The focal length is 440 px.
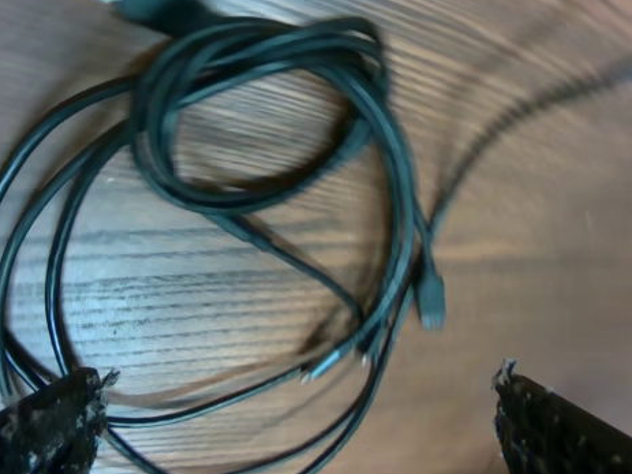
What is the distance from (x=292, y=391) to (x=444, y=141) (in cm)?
15.0

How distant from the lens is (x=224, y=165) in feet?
0.576

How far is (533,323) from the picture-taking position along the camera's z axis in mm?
287

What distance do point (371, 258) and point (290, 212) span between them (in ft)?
0.168

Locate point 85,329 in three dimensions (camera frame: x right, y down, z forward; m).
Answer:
(-0.097, 0.039, 0.183)

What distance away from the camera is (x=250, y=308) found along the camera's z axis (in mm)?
207

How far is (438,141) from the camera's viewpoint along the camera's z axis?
0.206 m

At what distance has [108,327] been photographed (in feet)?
0.612

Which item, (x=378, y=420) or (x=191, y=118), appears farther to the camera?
(x=378, y=420)

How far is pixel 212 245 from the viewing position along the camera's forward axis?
18.8cm

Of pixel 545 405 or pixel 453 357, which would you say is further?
pixel 453 357

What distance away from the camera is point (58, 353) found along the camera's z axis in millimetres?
181

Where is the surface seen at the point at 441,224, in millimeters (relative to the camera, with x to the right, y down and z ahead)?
(64, -6, 227)

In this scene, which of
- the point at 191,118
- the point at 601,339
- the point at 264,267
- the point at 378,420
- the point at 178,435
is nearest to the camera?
the point at 191,118

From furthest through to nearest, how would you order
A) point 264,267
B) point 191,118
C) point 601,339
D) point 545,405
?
point 601,339 → point 264,267 → point 191,118 → point 545,405

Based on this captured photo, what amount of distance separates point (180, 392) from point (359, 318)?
96mm

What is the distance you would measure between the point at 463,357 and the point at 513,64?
170 mm

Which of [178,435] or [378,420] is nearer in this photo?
[178,435]

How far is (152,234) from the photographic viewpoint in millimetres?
177

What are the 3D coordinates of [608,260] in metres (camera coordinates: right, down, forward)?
(0.187, 0.015, 0.287)

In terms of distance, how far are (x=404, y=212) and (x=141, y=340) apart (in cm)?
13.0

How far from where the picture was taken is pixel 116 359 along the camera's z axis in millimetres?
194

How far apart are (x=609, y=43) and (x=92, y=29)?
22.9 cm
